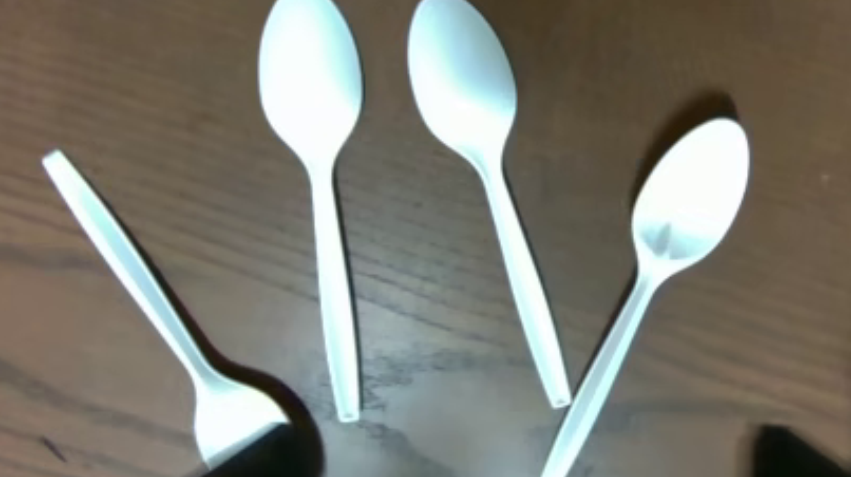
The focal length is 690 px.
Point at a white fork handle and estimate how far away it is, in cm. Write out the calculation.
Location: (98, 220)
Edge pixels: (51, 155), (210, 383)
Size in the image = √((210 - 51)² + (383 - 155)²) = 278 px
Real size ≈ 10.5 cm
Depth = focal length × real size / size in the image = 690 × 10.5 / 278 = 26.1 cm
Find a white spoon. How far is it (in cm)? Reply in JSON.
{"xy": [309, 51], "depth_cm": 25.1}
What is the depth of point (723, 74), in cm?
26.5
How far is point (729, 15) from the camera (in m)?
0.261
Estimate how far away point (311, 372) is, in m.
0.274
